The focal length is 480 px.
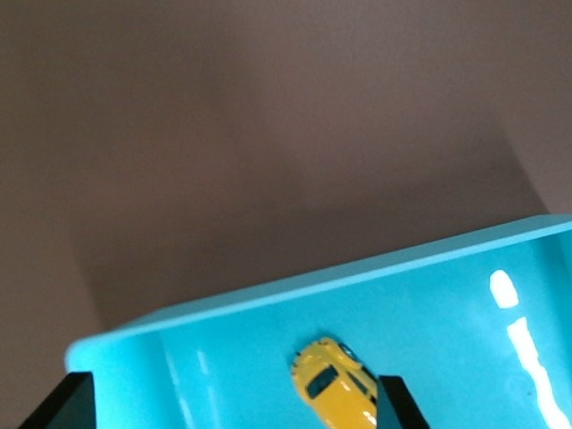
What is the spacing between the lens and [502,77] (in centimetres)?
32.6

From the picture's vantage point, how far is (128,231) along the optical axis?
1.232ft

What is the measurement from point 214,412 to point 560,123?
0.33 meters

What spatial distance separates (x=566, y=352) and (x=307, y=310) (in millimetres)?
178

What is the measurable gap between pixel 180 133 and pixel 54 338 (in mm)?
202

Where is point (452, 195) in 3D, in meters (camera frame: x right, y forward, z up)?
(0.115, 0.338, 0.013)

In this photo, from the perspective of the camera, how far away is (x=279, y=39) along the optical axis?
0.35 metres

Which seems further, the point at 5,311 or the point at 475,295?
the point at 5,311

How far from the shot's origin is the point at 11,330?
0.40m

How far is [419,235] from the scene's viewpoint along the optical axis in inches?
13.52

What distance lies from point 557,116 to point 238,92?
0.22m

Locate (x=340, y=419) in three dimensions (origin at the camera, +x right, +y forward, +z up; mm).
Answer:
(36, 320, -136)

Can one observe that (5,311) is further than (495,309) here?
Yes

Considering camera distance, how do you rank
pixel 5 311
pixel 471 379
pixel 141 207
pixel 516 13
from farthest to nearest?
pixel 5 311, pixel 141 207, pixel 471 379, pixel 516 13

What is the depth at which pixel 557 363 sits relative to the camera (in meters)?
0.33

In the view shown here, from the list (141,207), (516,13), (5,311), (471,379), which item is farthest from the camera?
(5,311)

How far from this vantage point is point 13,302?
1.300 ft

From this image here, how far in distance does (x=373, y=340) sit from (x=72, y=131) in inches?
11.12

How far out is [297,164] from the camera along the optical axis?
1.153 ft

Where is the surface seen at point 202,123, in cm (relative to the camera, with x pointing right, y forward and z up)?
(-6.3, 36.0, 6.8)

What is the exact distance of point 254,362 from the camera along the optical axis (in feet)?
1.21

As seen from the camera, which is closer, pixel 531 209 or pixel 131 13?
pixel 531 209

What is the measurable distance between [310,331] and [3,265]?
262 mm
